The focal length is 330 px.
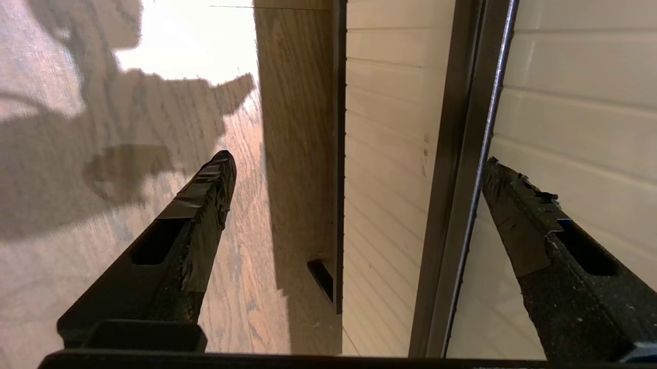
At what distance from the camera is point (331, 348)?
1.895ft

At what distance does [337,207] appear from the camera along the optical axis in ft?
1.118

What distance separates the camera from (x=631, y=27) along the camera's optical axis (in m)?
0.101

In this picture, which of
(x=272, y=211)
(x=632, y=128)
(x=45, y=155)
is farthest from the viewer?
(x=272, y=211)

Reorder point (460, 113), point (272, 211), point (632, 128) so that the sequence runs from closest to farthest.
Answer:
1. point (632, 128)
2. point (460, 113)
3. point (272, 211)

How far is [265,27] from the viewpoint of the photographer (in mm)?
339

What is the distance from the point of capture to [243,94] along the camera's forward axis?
0.355 m

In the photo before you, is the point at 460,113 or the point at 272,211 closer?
the point at 460,113

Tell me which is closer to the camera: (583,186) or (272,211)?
(583,186)

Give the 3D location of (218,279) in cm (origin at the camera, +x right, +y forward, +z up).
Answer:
(-14.6, 43.2, -12.0)

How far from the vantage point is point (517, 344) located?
0.158m

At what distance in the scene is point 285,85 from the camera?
14.57 inches

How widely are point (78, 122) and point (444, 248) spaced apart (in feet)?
1.093

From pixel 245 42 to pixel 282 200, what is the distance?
0.618ft

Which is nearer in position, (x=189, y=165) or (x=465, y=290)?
(x=465, y=290)

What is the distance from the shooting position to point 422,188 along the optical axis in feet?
0.677

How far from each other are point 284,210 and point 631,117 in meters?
0.366

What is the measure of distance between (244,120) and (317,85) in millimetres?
94

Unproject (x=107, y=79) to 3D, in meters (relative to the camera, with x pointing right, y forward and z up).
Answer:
(-0.205, 0.302, 0.099)

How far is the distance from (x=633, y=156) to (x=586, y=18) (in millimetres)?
48

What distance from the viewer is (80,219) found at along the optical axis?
337 mm

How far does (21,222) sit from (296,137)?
0.284 m

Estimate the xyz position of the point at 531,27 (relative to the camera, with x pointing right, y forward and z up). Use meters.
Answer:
(0.077, 0.127, 0.061)
